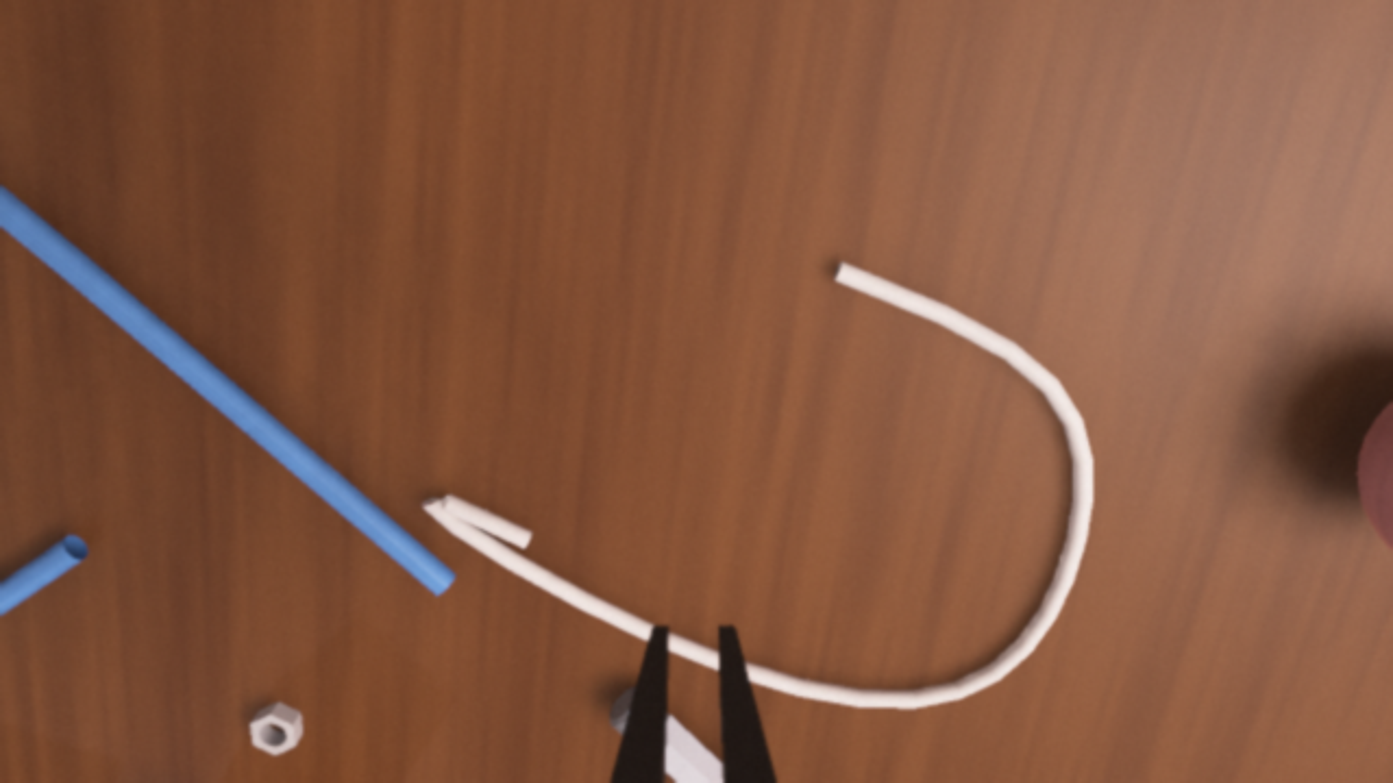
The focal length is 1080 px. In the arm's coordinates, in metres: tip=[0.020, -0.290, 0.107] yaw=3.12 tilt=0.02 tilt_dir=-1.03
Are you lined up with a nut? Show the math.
Nut: pixel (270, 736)
Where the gripper would land: (698, 442)
Offset right in the picture ≈ -0.098 m
Offset up in the picture ≈ -0.072 m
Picture right, in the arm's axes = (cos(yaw), sin(yaw)) = (cos(3.12), sin(3.12)) = (-1.000, 0.022)
Picture up, in the arm's axes = (-sin(yaw), cos(yaw)) = (-0.022, -1.000)
Move = offset right * picture right + offset up * picture up = -0.098 * (-1.000, 0.022) + (-0.072) * (-0.022, -1.000) = (0.100, 0.070) m
Target = tip + move = (0.020, -0.290) + (0.100, 0.070) = (0.120, -0.220) m
Length of the move = sqrt(0.100^2 + 0.070^2) = 0.122 m
Lined up (within 0.02 m)? 0.122 >= 0.02, so no
